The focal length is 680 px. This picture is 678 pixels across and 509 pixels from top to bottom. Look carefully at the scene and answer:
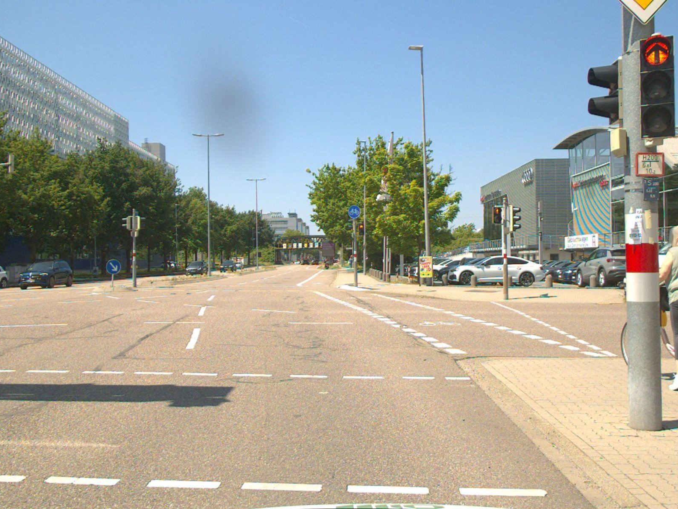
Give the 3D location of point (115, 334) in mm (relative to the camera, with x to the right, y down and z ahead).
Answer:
(-4162, 1413, 12824)

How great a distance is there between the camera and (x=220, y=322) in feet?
49.3

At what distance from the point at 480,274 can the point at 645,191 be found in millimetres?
22585

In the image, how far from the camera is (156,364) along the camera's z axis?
30.3 feet

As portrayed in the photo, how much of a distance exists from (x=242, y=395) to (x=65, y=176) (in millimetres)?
64315

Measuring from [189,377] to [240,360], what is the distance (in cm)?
133

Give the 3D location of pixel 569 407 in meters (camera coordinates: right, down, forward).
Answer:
(2.30, 1.45, 6.78)

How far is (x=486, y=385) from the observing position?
794cm

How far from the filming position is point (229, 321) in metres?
15.1

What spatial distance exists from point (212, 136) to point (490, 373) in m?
45.1

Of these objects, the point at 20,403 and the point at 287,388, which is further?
the point at 287,388

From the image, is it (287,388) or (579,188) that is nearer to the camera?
(287,388)

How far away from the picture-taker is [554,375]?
8426mm

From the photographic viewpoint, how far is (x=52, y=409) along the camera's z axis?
21.6 feet

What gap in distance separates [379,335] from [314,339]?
124 cm

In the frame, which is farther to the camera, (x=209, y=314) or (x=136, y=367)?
(x=209, y=314)

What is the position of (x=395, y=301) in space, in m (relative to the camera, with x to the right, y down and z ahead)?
(1.80, 1.42, 21.86)

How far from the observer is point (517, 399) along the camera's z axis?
285 inches

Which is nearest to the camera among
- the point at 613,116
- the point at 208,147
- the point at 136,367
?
the point at 613,116

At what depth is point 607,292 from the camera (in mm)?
23652

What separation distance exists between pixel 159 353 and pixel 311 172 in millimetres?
57442

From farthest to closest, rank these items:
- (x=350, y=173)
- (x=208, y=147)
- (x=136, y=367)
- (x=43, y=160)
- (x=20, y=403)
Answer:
(x=350, y=173) > (x=43, y=160) > (x=208, y=147) > (x=136, y=367) > (x=20, y=403)

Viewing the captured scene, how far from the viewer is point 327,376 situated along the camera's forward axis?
336 inches
